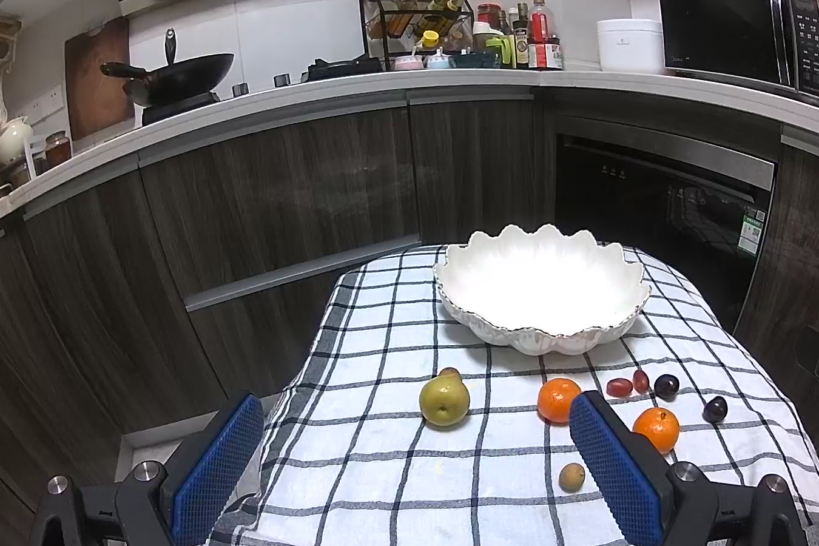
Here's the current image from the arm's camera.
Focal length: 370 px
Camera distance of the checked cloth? Looks like 289 millimeters.
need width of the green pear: About 47 millimeters, judging by the image.
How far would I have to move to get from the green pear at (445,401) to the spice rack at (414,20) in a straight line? About 1208 millimeters, straight-line.
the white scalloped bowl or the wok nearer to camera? The white scalloped bowl.
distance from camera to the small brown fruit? I'd say 253 millimeters.
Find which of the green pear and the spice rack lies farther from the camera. The farther one is the spice rack.
